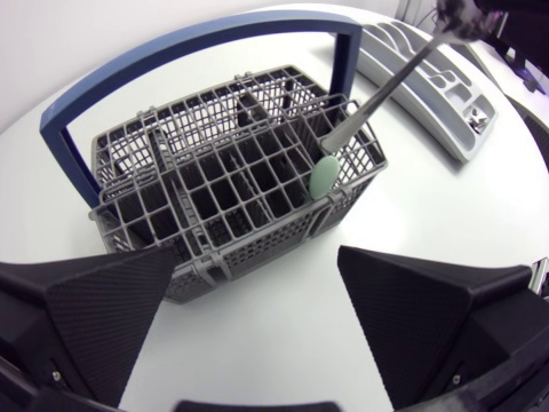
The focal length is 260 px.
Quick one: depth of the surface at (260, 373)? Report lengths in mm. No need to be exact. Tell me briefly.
The depth is 222 millimetres.
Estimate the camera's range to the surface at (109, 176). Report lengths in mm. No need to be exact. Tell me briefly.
I'd say 176 millimetres.
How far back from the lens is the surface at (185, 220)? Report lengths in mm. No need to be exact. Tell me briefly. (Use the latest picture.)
Looks like 166 millimetres.
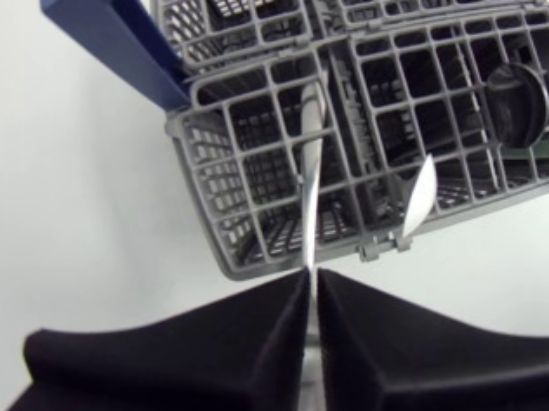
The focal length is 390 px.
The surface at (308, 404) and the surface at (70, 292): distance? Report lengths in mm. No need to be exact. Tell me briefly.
About 245 millimetres.
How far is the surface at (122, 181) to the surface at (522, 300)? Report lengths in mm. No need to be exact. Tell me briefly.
Roughly 304 millimetres.
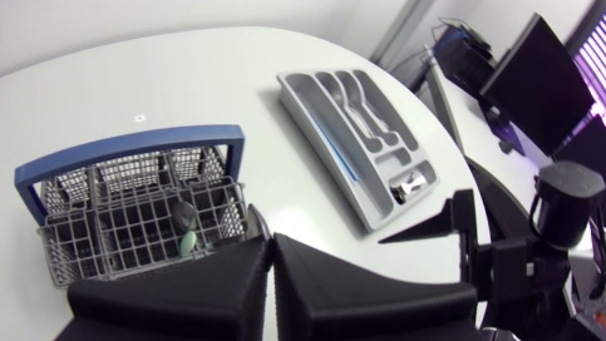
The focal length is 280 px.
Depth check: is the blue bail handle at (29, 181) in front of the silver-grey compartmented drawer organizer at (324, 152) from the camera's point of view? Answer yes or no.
yes
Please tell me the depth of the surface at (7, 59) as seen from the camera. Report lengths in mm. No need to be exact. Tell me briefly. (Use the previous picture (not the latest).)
It's roughly 270 millimetres from the lens.
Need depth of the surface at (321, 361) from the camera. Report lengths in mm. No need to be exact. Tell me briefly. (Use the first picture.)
Looks like 232 millimetres.
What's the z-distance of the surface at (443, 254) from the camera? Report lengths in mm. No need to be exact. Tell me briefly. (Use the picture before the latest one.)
That's 248 millimetres.
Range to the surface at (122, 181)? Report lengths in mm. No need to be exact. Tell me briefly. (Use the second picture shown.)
Depth: 266 millimetres.
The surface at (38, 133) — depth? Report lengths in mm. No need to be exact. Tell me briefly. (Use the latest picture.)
It's 332 millimetres away.
